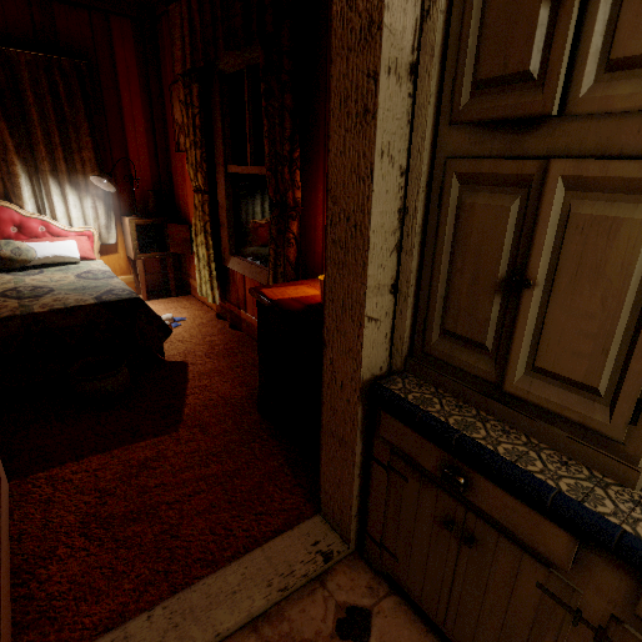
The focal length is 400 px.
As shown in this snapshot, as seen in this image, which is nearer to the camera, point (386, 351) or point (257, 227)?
point (386, 351)

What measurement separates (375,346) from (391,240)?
35 centimetres

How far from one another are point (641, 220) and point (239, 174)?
3.11m

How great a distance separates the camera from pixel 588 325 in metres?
0.86

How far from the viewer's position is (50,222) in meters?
4.12

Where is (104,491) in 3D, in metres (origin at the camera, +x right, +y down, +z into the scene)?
(-1.02, 0.81, 1.94)

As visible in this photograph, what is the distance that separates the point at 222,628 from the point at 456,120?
1.72 metres

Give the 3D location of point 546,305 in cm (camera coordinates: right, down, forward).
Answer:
(55, -4, 94)

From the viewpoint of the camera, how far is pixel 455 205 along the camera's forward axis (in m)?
1.12

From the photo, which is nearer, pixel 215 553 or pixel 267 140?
pixel 215 553

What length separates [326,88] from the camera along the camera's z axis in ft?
7.33

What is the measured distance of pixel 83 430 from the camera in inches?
94.0

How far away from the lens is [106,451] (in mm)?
2213

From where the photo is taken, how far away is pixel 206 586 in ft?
4.80

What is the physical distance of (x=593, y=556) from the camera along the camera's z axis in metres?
0.81

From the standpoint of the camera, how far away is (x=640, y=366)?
0.80m

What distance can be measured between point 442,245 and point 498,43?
0.49m

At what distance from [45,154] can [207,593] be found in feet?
14.0

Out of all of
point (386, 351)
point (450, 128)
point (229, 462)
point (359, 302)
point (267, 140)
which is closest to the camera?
point (450, 128)

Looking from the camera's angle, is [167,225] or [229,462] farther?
[167,225]

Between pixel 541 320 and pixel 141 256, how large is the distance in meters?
4.37

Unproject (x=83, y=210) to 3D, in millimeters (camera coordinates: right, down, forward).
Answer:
(-2454, -1145, 4332)

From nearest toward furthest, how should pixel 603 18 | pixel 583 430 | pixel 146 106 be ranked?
pixel 603 18, pixel 583 430, pixel 146 106
